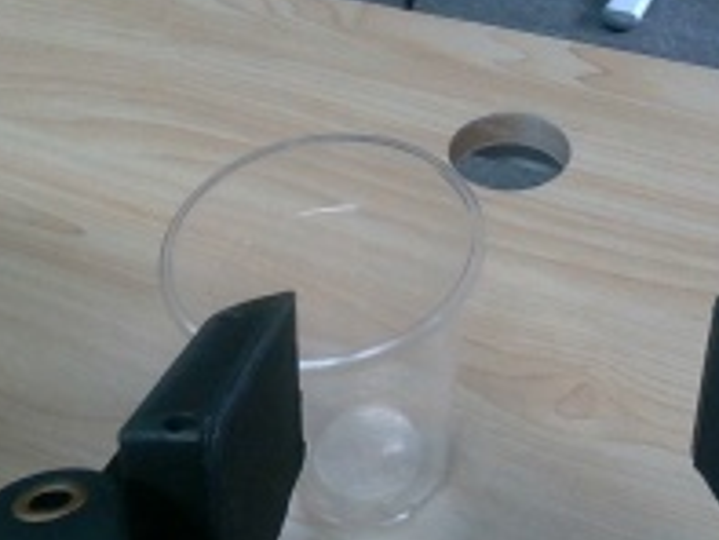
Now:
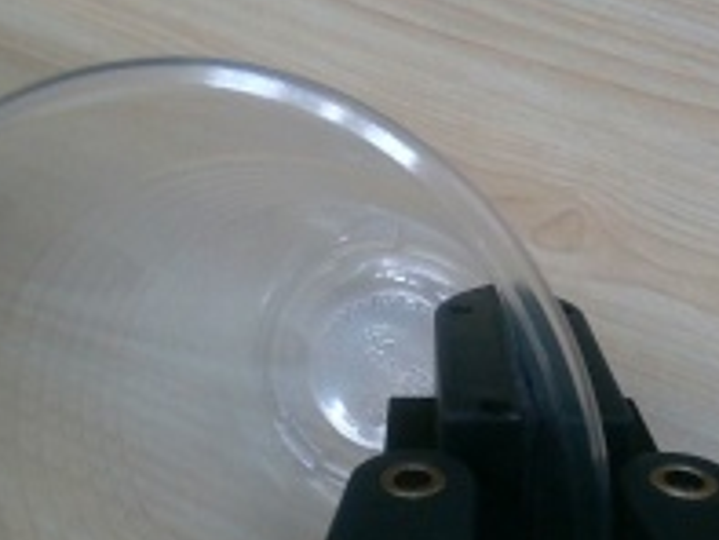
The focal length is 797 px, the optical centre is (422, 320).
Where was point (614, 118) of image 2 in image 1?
[612, 302]
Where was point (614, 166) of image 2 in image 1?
[615, 343]
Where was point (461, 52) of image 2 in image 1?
[484, 255]
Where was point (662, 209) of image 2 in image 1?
[656, 377]
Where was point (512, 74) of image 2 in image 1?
[527, 271]
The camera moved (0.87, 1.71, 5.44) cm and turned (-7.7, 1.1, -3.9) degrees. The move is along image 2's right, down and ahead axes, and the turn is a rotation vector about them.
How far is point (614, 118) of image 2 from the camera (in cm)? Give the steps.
Match in image 1: (612, 302)
Lens distortion: small
Without the rotation = (612, 302) rotated by (7.7, -1.1, 3.9) degrees = (602, 207)
Disparity in y = 207 − 118 = 89 px
Pixels from centre = 207 − 320 = -113 px
Depth = (focal length × move down − pixels from centre × move ahead) / disparity = (797 × 1.71 − (-113) × 5.44) / 89 = (1362.87 − (-614.72)) / 89 = 1977.59 / 89 = 22.2 cm
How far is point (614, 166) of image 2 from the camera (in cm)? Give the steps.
Match in image 1: (615, 343)
Lens distortion: small
Without the rotation = (615, 343) rotated by (7.7, -1.1, 3.9) degrees = (601, 248)
Disparity in y = 248 − 166 = 82 px
Pixels from centre = 248 − 320 = -72 px
Depth = (focal length × move down − pixels from centre × move ahead) / disparity = (797 × 1.71 − (-72) × 5.44) / 82 = (1362.87 − (-391.68)) / 82 = 1754.55 / 82 = 21.4 cm
